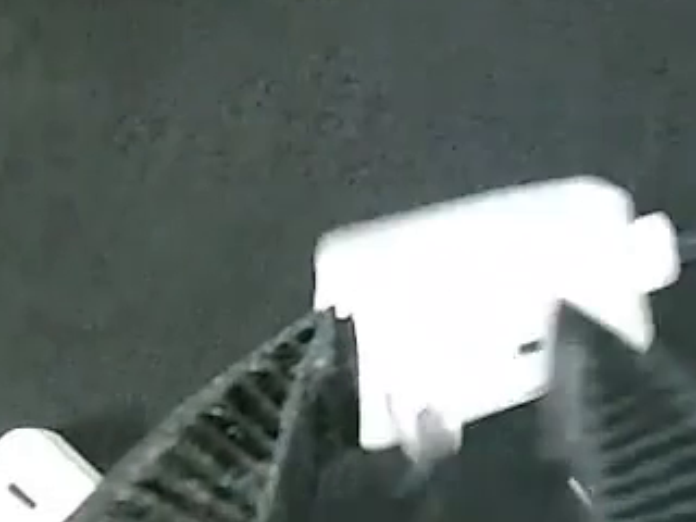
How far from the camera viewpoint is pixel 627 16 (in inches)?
8.23

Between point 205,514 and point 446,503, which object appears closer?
point 205,514

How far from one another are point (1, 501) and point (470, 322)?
8.8 centimetres

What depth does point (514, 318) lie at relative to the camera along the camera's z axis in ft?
0.433

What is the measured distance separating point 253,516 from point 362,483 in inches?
3.85

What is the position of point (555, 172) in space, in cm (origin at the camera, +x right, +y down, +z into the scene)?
(4.3, -1.8, 20.2)

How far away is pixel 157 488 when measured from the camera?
99mm

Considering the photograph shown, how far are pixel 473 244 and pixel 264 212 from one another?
77 mm

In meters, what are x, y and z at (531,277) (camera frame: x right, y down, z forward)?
(0.025, 0.002, 0.132)

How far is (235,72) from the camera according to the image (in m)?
0.208

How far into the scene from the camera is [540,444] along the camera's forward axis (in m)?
0.191

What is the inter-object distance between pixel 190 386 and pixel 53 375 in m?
0.026

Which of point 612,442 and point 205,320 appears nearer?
point 612,442

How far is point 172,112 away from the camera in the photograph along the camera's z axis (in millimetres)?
207

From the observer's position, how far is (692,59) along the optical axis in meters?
0.207

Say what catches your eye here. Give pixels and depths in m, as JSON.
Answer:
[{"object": "white plug", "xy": [481, 270], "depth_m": 0.132}]

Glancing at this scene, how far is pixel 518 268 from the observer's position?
132mm
